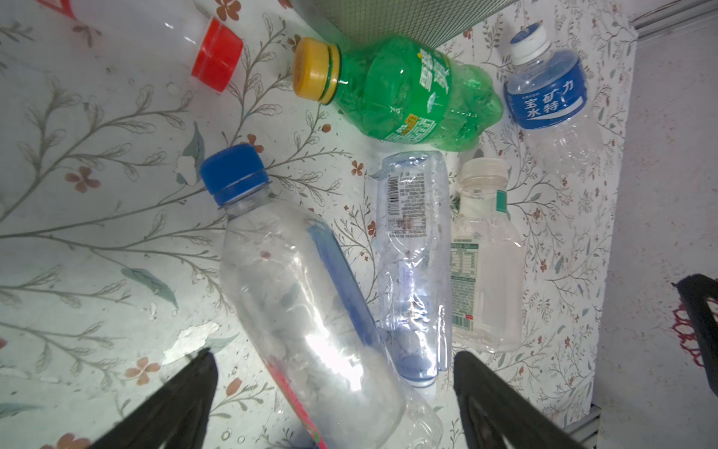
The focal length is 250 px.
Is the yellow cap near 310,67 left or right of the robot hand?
left

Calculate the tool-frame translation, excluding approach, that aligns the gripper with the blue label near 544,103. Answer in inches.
right by 8.2 in, then up by 2.9 in

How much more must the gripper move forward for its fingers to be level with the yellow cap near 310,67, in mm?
98 mm

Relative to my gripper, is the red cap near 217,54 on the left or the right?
left

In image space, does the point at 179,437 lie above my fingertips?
no

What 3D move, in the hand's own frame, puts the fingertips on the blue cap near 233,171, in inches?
left by 2.0 in, then up by 2.1 in, then forward by 2.2 in

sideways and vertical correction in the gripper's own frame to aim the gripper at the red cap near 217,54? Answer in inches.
left by 2.5 in, then up by 4.0 in

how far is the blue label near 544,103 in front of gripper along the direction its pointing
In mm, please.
218 mm

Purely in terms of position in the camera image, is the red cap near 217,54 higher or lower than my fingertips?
higher

